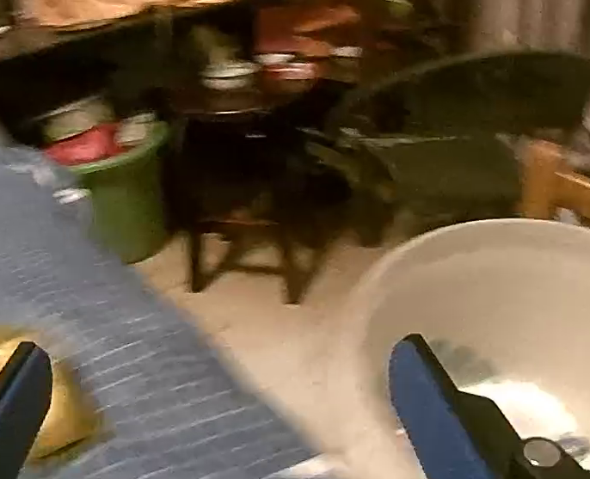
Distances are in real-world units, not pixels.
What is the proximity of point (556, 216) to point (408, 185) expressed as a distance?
51.4 cm

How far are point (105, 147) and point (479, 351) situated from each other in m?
1.012

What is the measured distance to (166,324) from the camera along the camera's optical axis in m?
0.353

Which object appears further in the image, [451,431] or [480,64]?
[480,64]

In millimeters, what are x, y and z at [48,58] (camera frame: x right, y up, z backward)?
(-593, 442, -1135)

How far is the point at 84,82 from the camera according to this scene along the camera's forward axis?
3.984 feet

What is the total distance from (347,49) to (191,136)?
1.499 feet

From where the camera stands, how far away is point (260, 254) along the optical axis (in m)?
1.343

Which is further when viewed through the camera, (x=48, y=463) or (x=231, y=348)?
(x=231, y=348)

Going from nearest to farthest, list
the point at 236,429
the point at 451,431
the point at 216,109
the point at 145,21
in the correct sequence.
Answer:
the point at 451,431 → the point at 236,429 → the point at 216,109 → the point at 145,21

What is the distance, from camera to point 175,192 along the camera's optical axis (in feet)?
4.243

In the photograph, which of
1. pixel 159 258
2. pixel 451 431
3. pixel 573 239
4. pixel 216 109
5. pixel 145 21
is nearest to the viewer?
pixel 451 431

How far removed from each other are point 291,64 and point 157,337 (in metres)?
0.920

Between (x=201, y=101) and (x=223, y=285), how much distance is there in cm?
45.8

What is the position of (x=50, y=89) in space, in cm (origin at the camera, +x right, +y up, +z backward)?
(-60.3, 37.3, -117.6)

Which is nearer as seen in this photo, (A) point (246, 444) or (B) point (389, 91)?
(A) point (246, 444)

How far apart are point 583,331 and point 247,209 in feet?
3.324

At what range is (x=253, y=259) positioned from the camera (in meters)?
1.329

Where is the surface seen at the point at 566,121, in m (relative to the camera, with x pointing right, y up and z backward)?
(0.471, 0.193, -0.806)

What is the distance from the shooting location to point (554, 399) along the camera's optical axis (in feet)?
1.314

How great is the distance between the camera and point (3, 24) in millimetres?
1414

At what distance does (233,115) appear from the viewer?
960 mm

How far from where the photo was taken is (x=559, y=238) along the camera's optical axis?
0.354 metres
